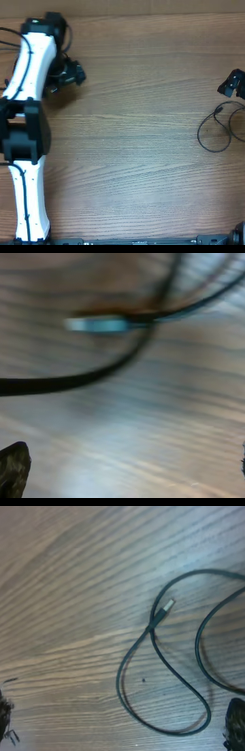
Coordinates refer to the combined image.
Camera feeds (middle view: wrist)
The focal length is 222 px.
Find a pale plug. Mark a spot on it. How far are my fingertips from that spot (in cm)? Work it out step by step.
Where the fingertips would meet: pixel (135, 454), depth ≈ 9.5 cm
Pale plug: pixel (100, 323), depth ≈ 11.6 cm
Forward = object depth − fingertip depth = 11.6 − 9.5 = 2.1 cm
Right of the fingertips ≈ -1.8 cm
Down from the fingertips ≈ -6.1 cm
Total distance = √(forward² + right² + down²) = √(2.1² + (-1.8)² + (-6.1)²) = 6.7 cm
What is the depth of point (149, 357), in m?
0.128
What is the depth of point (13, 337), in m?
0.127
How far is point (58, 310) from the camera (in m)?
0.118
